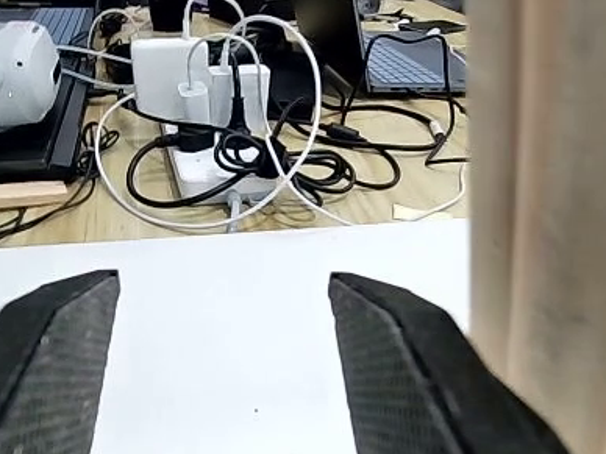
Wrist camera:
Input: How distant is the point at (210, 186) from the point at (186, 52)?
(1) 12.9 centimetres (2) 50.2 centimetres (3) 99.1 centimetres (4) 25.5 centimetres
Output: 1
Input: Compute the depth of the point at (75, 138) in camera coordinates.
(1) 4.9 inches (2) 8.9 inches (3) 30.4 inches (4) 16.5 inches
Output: 4
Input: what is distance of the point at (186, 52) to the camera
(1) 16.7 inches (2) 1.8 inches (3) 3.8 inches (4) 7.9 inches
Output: 1
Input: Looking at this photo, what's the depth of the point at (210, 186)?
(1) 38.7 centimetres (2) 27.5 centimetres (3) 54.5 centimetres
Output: 1
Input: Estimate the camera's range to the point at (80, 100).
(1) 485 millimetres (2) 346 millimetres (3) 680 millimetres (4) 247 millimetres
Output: 1
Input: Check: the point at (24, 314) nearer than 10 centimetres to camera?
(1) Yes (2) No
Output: 1
